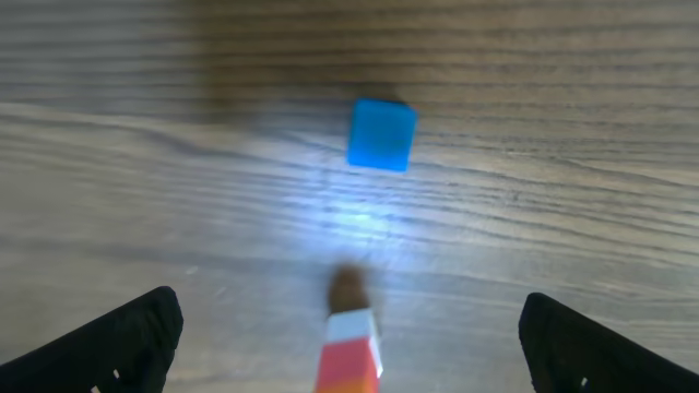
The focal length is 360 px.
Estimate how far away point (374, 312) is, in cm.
21.2
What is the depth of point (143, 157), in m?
0.18
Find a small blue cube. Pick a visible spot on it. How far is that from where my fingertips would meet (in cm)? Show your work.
Where the fingertips would meet: at (349, 310), depth ≈ 9.9 cm
Small blue cube: at (381, 133), depth ≈ 14.7 cm
Forward = object depth - fingertip depth = 14.7 - 9.9 = 4.8 cm
Right of the fingertips ≈ 1.4 cm
Down from the fingertips ≈ -5.8 cm
Total distance = sqrt(forward^2 + right^2 + down^2) = sqrt(4.8^2 + 1.4^2 + (-5.8)^2) = 7.7 cm
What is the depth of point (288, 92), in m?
0.17
